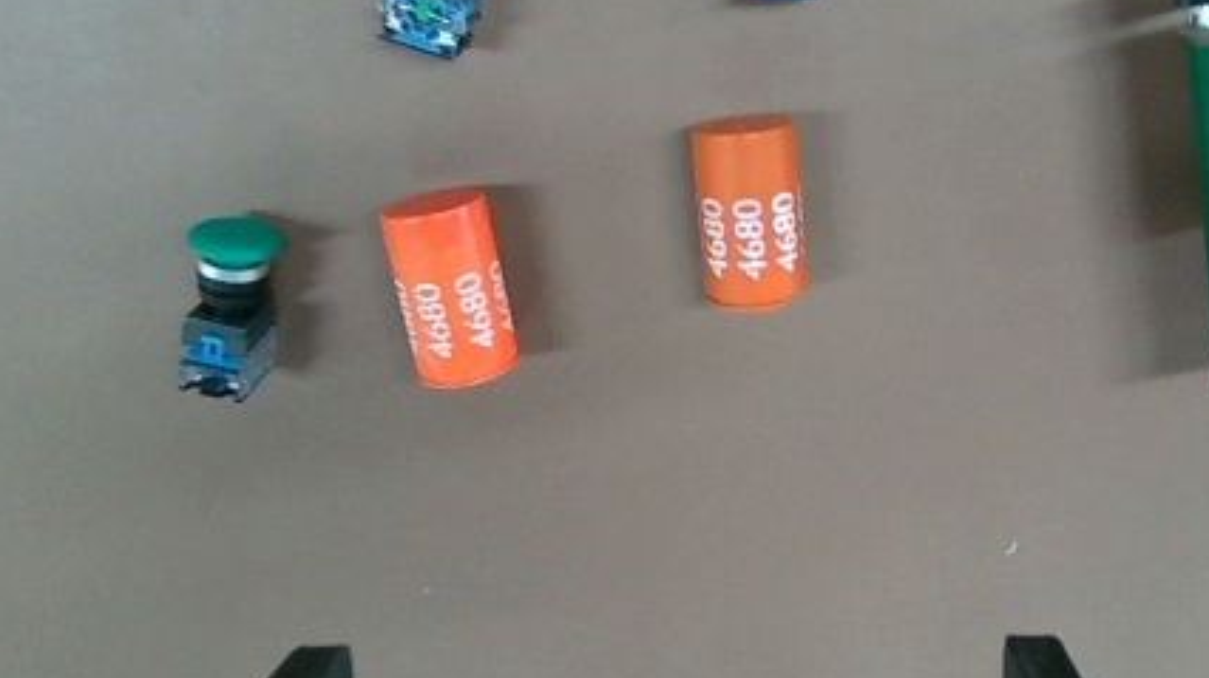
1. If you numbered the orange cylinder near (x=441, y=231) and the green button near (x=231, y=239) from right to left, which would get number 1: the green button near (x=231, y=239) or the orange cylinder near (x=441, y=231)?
the orange cylinder
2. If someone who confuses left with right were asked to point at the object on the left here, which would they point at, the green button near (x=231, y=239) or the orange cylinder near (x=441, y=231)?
the orange cylinder
